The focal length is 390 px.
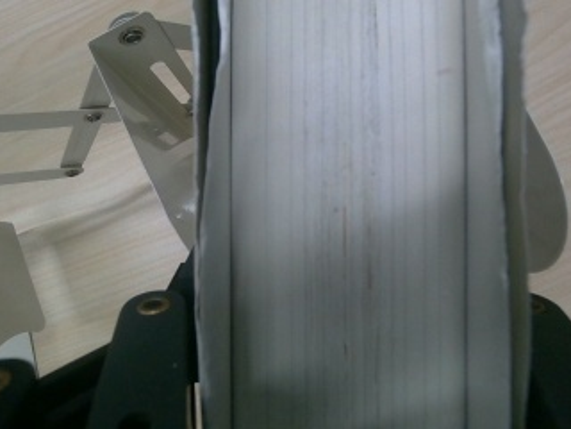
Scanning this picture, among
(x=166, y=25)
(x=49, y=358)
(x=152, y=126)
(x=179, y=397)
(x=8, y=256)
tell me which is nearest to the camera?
(x=179, y=397)

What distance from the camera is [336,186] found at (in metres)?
0.062

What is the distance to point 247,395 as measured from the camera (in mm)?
64

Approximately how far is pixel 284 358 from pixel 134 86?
14.3cm

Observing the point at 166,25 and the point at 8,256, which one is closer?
the point at 166,25

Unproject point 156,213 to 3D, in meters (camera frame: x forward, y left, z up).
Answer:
(0.277, 0.093, 0.001)

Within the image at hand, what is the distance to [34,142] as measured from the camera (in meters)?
0.281

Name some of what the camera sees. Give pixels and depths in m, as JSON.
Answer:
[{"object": "book", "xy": [352, 179], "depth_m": 0.062}]

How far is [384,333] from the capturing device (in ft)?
0.201

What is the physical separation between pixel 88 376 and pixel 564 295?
1.009ft

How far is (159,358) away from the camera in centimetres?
6.2

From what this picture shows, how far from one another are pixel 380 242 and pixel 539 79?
297 mm

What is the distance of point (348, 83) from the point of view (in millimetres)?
62

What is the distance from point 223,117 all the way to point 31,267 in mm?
277

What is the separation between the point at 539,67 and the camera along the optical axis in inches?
11.14

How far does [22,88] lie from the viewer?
28.5cm

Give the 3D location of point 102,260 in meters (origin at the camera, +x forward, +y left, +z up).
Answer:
(0.274, 0.131, -0.033)

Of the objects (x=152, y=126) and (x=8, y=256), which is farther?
(x=8, y=256)
